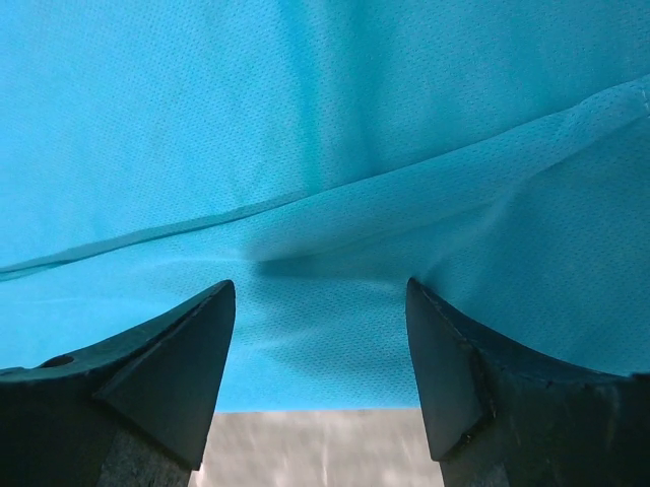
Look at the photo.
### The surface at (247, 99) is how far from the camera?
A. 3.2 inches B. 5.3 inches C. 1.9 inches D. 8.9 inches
B

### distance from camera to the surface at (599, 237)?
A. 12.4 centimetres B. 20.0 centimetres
A

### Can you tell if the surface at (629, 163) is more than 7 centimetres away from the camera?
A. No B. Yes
B

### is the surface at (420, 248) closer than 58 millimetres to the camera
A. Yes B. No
B

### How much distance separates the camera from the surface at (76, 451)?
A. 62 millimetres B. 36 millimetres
A

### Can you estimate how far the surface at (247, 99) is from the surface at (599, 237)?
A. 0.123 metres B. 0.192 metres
A

